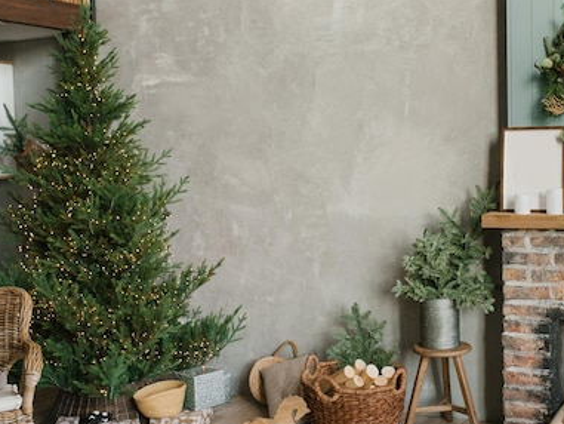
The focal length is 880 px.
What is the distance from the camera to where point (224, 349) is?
550cm

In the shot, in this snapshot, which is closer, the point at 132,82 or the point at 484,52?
the point at 484,52

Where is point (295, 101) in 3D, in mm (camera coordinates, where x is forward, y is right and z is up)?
(5144, 78, 642)

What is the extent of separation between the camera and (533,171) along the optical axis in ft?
14.2

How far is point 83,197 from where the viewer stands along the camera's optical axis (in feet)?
16.7

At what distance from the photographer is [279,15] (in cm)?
516

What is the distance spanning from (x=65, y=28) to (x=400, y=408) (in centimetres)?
314

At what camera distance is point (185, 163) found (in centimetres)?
555

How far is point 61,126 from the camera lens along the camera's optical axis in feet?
16.7

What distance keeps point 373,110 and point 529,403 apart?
5.80 ft

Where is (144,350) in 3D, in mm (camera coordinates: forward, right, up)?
(4800, -737, -743)

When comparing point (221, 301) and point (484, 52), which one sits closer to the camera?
point (484, 52)

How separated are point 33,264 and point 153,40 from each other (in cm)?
160

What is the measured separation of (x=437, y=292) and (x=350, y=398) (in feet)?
2.24

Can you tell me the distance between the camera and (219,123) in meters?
5.42

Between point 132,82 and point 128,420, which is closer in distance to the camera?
point 128,420

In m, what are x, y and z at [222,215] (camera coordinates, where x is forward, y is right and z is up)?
(5.46, -0.36, -0.02)

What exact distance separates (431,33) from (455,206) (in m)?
0.94

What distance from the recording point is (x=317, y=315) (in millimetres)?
5150

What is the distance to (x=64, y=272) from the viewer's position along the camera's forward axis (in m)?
5.02

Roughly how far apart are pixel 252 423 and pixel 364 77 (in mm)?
1959
